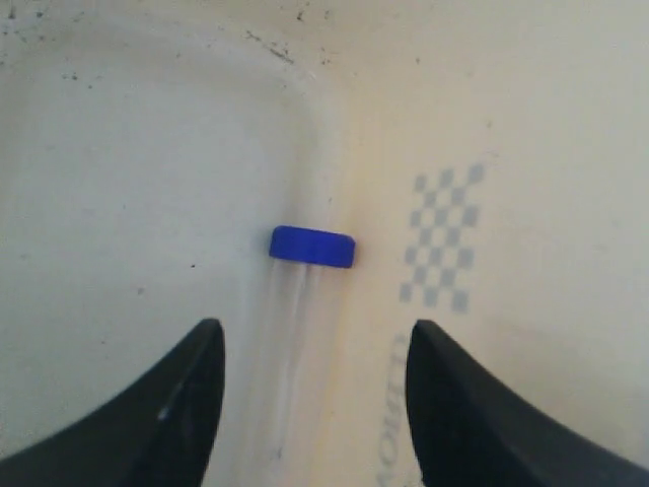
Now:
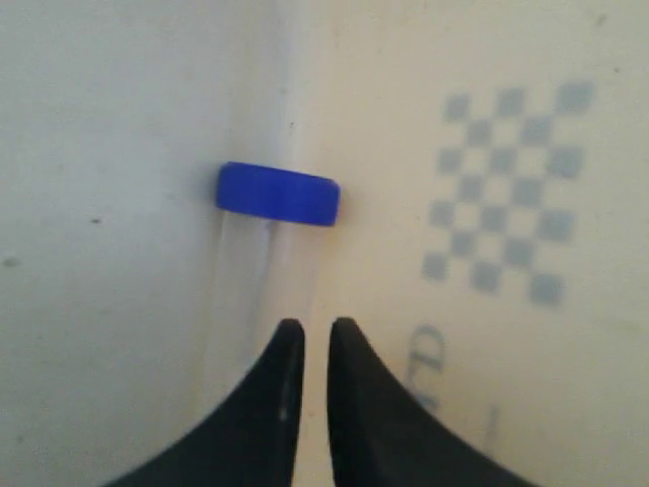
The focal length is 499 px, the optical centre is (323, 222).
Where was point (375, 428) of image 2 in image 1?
on the gripper
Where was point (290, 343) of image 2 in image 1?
on the gripper
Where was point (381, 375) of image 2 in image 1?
on the gripper
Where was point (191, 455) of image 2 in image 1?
on the gripper
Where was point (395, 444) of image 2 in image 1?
on the gripper
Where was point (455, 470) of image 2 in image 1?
on the gripper
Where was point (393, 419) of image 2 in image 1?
on the gripper
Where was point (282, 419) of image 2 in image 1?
on the gripper
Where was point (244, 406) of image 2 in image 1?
on the gripper
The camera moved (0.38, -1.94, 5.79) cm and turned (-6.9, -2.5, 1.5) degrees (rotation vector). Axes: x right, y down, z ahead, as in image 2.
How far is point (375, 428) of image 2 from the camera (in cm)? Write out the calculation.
In image 1: it moves with the camera, so can't triangulate
Depth by eye ≈ 7.3 cm
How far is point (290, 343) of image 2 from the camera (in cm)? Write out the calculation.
In image 1: it moves with the camera, so can't triangulate
Depth by eye ≈ 10.1 cm
